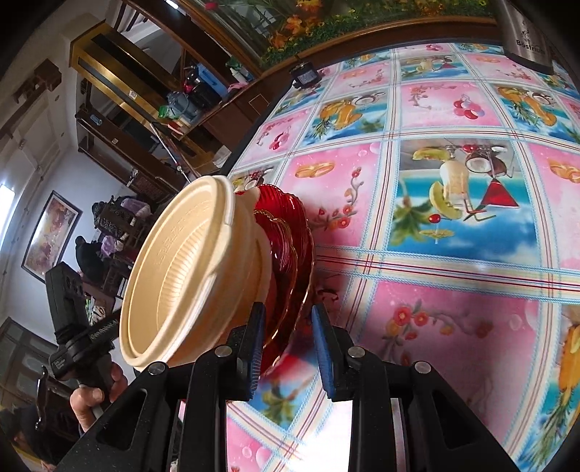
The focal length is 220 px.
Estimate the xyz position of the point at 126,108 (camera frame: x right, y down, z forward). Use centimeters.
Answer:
(-159.1, -141.4, 144.4)

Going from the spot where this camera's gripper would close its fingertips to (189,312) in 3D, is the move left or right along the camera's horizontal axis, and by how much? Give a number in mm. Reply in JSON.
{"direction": "left", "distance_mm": 45}

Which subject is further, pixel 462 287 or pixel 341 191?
pixel 341 191

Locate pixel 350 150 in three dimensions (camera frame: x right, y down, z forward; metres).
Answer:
(0.073, -0.114, 0.226)

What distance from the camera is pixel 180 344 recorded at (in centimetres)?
9.0

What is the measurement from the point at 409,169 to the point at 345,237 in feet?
0.29

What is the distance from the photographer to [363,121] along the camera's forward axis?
0.24 meters

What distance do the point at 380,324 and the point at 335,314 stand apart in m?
0.03

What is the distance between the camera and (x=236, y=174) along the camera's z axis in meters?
0.37

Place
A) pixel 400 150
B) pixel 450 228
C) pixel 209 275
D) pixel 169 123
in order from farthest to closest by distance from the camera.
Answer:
pixel 169 123
pixel 400 150
pixel 450 228
pixel 209 275

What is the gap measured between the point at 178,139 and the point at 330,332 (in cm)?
219.0

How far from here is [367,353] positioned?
0.08 meters

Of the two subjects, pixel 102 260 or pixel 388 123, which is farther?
pixel 102 260

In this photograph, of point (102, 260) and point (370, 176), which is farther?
point (102, 260)

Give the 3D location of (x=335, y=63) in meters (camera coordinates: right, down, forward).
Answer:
(0.130, -0.491, 0.420)

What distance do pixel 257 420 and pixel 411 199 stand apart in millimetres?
215

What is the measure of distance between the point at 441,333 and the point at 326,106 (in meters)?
0.36

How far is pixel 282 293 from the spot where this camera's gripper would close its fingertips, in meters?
0.01

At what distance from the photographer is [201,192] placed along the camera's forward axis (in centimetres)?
16.2

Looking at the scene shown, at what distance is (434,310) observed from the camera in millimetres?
112

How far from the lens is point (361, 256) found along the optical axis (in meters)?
0.16

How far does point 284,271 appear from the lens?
0.470ft

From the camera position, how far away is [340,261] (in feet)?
0.56

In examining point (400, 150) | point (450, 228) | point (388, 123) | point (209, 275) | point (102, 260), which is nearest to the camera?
point (209, 275)

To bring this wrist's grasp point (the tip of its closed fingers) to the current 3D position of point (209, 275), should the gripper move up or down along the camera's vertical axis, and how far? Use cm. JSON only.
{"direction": "up", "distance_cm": 2.6}

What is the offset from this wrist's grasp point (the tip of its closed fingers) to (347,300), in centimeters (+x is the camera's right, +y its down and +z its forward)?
(4.3, -0.1, 2.3)

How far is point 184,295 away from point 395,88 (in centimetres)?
36.6
